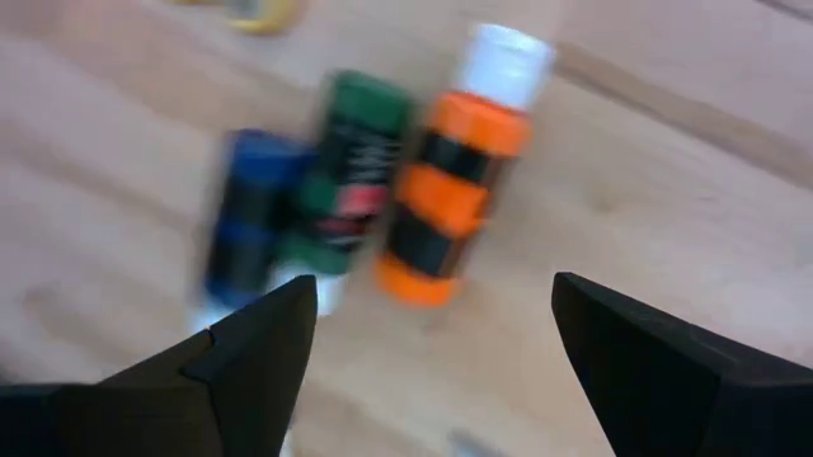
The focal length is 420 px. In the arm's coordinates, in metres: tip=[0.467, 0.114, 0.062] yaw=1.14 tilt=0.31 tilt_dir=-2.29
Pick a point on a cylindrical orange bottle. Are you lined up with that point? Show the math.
Cylindrical orange bottle: pixel (454, 168)
Where the gripper would land: (470, 244)
Offset right in the image ≈ -0.005 m
Offset up in the image ≈ 0.028 m
Image right, in the arm's axes = (cos(yaw), sin(yaw)) = (cos(1.14), sin(1.14)) = (0.418, 0.909)
Image up, in the arm's axes = (-sin(yaw), cos(yaw)) = (-0.909, 0.418)
Move = offset right × image right + offset up × image up = -0.005 × (0.418, 0.909) + 0.028 × (-0.909, 0.418) = (-0.028, 0.007) m
Target = tip + move = (0.467, 0.114) + (-0.028, 0.007) = (0.439, 0.121) m
Distance to move = √((-0.028)² + 0.007²) = 0.029 m
Lined up (within 0.02 m)? 0.029 ≥ 0.02, so no
